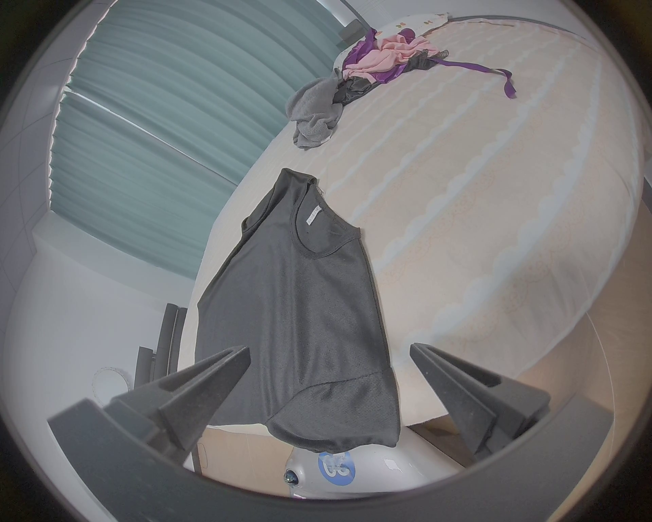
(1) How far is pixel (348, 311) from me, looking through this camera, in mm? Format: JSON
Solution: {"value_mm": 159}
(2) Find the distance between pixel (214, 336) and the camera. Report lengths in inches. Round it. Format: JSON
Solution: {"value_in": 15}
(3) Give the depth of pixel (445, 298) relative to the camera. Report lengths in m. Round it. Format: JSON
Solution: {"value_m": 0.11}
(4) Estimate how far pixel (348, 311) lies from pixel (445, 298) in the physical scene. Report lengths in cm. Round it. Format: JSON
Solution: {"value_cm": 8}
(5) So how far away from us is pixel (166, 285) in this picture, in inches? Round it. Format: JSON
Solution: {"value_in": 75}
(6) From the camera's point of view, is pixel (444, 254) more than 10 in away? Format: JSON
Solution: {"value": false}
